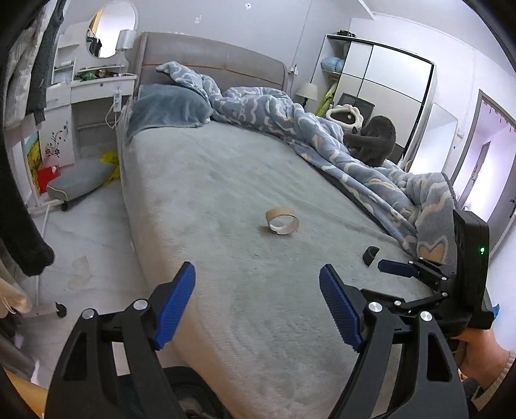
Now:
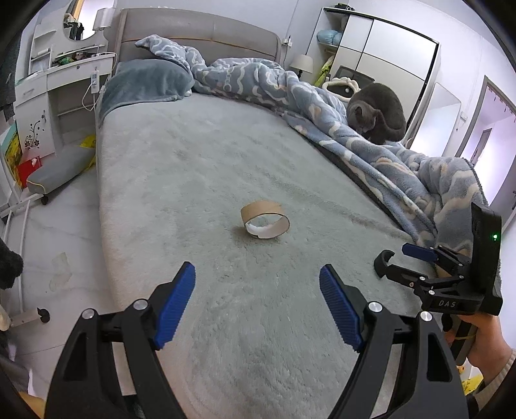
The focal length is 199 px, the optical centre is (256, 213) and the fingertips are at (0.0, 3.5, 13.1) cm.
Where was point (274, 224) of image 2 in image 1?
[288, 225]
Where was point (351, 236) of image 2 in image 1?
[347, 237]
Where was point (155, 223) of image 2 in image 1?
[201, 221]
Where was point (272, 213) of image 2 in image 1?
[287, 214]
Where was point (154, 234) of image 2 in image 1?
[201, 228]
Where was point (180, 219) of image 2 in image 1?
[220, 219]
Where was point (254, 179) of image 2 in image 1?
[271, 196]
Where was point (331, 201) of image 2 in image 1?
[331, 213]
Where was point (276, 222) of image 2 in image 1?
[289, 224]
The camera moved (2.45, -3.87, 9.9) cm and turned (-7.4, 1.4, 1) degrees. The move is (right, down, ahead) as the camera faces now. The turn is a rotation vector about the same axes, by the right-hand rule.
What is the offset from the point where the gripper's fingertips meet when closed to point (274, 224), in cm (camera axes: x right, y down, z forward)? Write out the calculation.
Match in image 1: (288, 225)
Lens distortion: small
With the camera's turn undone = (288, 225) rotated by (7.4, -1.4, -1) degrees = (283, 199)
Shift in y = 199 - 224 = -25 px
Pixels from centre = 199 - 213 = -14 px
Depth = (focal length × move down - pixels from centre × move ahead) / shift = (199 × (-3.87) - (-14) × 9.9) / (-25) = (-770.13 - (-138.6)) / (-25) = -631.53 / (-25) = 25.3 cm
Right of the camera = (x - centre x) × depth / focal length = (274 - 256) × 25.3 / 199 = 2.3 cm
Down from the camera = (y - centre y) × depth / focal length = (224 - 213) × 25.3 / 199 = 1.4 cm
Offset = (right, down, depth) - fingertips = (2.3, 1.4, 25.3) - (0.0, 3.5, 13.1) = (2.3, -2.1, 12.2) cm
Between the fingers? no
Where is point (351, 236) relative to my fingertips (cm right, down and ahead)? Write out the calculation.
Match in image 1: (347, 237)
Lens distortion: small
With the camera's turn undone = (347, 237) rotated by (7.4, -1.4, -1) degrees = (341, 210)
Shift in y = 210 - 236 = -26 px
Pixels from centre = 210 - 213 = -3 px
Depth = (focal length × move down - pixels from centre × move ahead) / shift = (199 × (-3.87) - (-3) × 9.9) / (-26) = (-770.13 - (-29.7)) / (-26) = -740.43 / (-26) = 28.5 cm
Right of the camera ≈ 14.9 cm
Down from the camera ≈ 3.5 cm
Offset = (right, down, depth) - fingertips = (14.9, 3.5, 28.5) - (0.0, 3.5, 13.1) = (14.9, 0.0, 15.4) cm
Between the fingers? no
